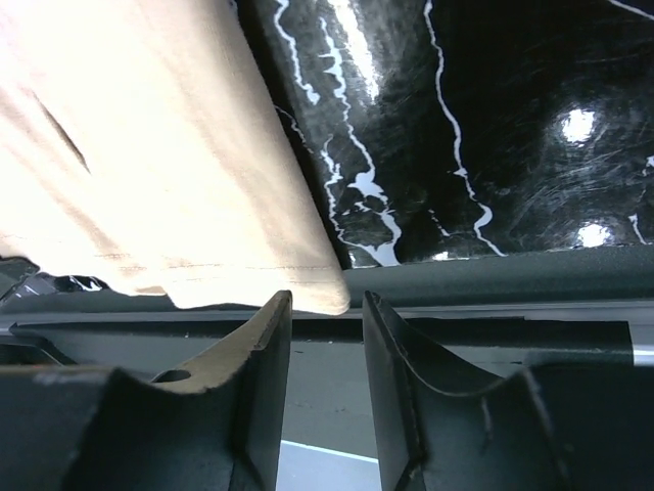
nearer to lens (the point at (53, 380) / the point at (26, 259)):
point at (53, 380)
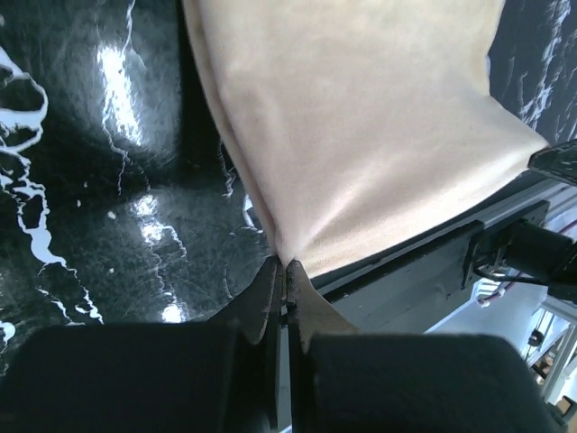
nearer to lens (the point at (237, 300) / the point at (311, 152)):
point at (237, 300)
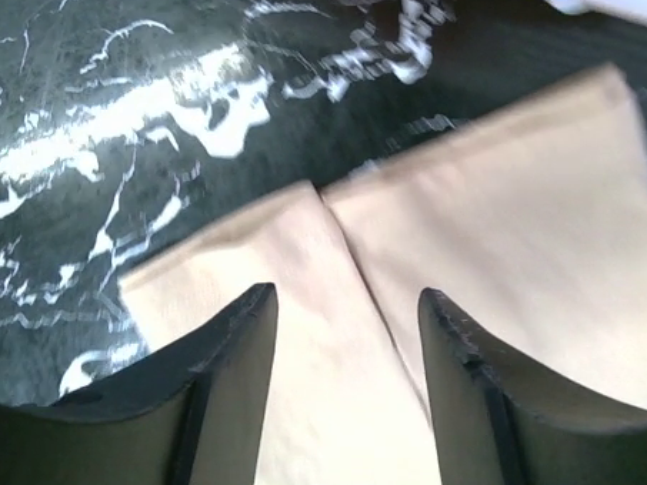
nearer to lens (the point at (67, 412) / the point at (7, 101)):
point at (67, 412)
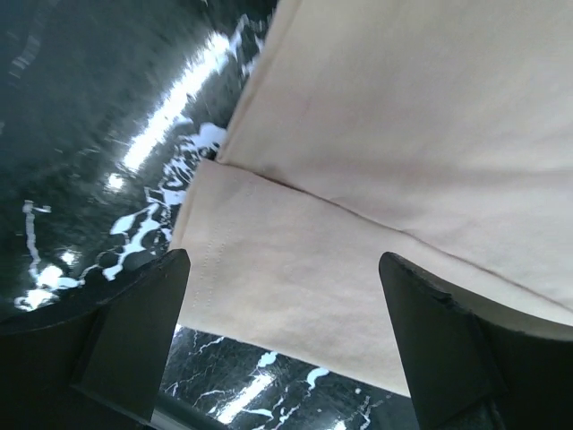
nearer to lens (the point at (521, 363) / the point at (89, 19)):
point at (521, 363)
